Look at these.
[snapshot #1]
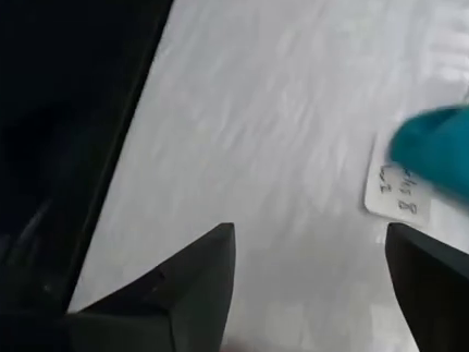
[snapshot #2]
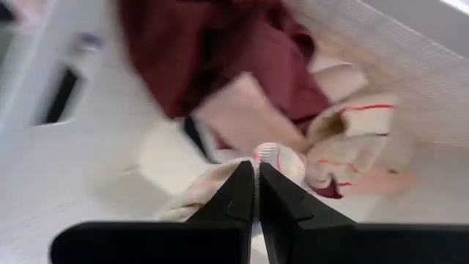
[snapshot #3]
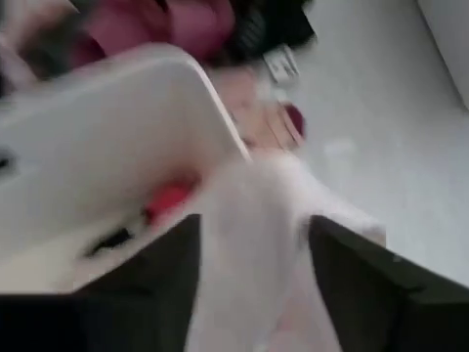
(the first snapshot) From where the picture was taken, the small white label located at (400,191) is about 0.181m away.
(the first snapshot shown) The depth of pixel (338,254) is 0.184m.
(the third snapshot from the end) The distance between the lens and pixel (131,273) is 0.214m.
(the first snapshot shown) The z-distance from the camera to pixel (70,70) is 0.252m.
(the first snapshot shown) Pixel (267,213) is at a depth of 0.198m.
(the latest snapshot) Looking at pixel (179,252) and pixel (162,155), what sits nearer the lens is pixel (179,252).
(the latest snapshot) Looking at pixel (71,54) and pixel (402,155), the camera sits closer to pixel (71,54).
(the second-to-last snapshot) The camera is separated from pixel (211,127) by 0.238m.
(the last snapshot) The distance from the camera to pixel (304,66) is 0.416m.
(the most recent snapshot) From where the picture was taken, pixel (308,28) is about 0.407m away.
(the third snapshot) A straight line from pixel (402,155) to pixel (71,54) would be 0.390m long.
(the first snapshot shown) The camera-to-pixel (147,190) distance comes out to 0.220m.
